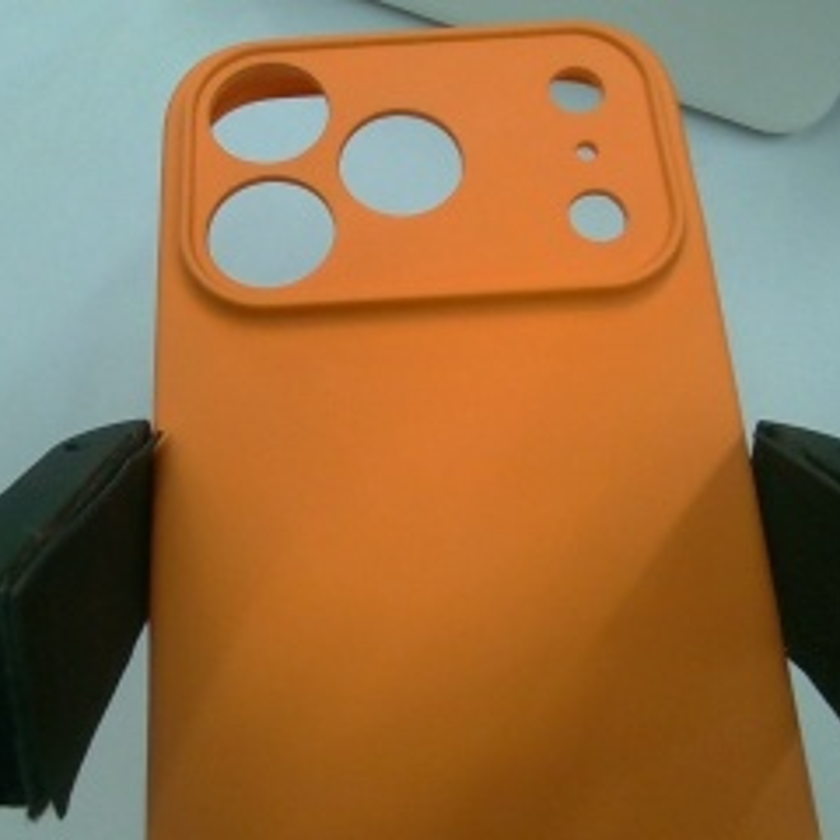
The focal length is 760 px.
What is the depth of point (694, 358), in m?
0.09
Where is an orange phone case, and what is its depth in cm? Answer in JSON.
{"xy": [467, 656], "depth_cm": 7.9}
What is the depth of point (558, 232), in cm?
9.2
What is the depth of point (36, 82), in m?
0.30
